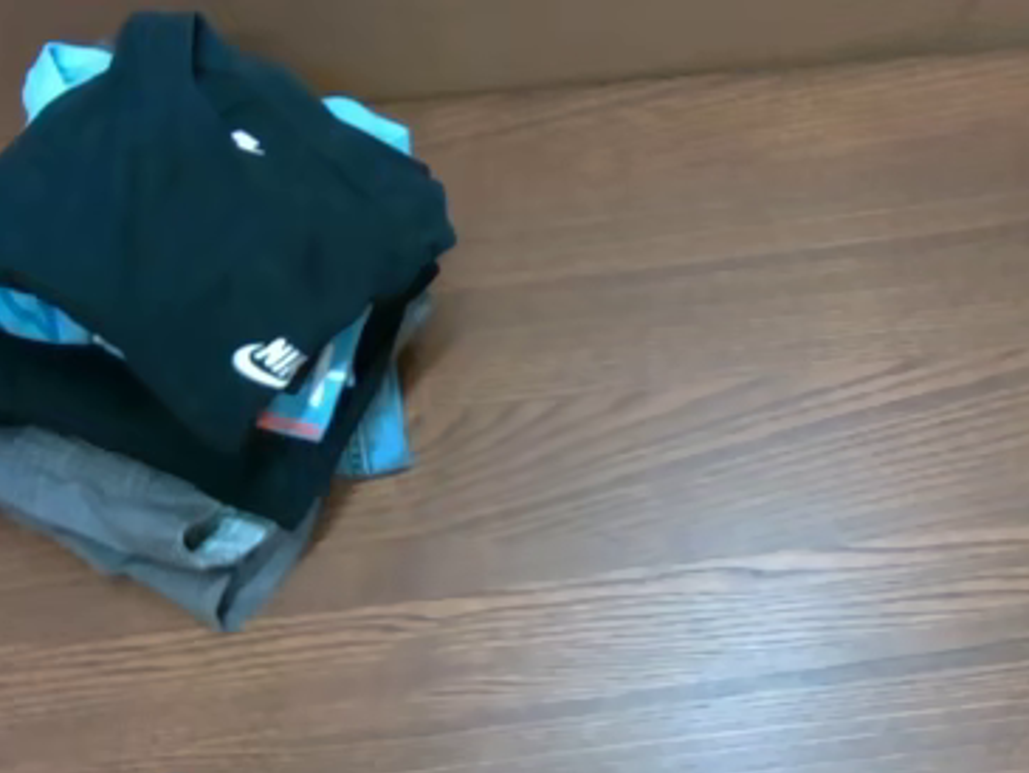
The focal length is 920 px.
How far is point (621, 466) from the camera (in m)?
0.577
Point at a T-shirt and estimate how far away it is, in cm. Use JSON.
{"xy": [190, 210], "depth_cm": 40.5}
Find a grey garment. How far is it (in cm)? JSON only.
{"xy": [224, 593], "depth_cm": 53.2}
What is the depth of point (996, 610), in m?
0.554
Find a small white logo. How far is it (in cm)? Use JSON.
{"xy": [266, 362], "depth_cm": 41.3}
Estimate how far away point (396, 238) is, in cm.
45.2
